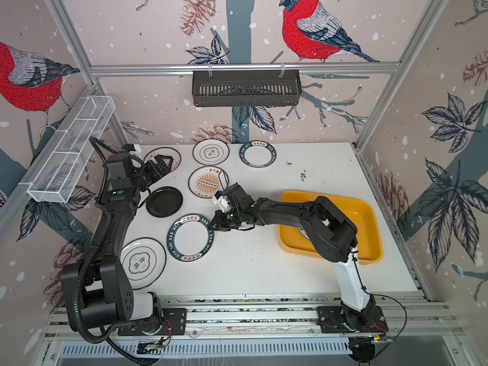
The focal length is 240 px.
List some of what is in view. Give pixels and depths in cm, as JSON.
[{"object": "dark green rim plate back", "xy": [257, 154], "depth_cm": 118.9}, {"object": "small black plate", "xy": [163, 202], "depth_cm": 100.3}]
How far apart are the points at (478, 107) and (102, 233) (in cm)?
96.8
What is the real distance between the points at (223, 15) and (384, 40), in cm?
58.7
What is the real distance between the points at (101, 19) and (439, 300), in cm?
145.4
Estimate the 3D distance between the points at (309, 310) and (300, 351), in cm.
11.4
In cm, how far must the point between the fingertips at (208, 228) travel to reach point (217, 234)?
4.6
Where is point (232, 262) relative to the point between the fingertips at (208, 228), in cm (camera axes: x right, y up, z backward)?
8.9, -10.6, 5.7
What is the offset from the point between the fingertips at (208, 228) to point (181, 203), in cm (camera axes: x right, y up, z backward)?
-11.9, 8.2, -8.1
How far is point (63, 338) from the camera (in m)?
0.726
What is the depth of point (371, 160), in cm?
117.9
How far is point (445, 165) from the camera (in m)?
0.748
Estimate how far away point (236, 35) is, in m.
0.879
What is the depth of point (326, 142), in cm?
124.9
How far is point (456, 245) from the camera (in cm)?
72.4
